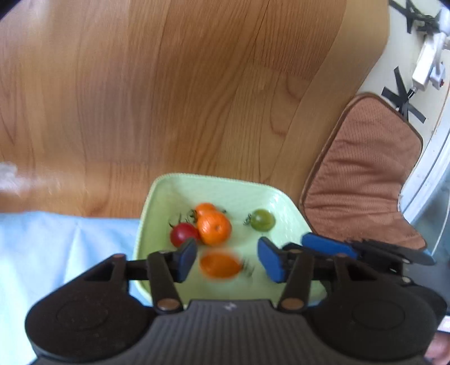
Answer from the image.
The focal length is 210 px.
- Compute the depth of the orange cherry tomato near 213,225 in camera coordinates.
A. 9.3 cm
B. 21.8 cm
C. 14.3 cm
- B. 21.8 cm
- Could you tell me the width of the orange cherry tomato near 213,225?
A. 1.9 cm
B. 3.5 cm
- B. 3.5 cm
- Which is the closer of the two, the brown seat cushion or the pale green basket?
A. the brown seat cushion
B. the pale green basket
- B. the pale green basket
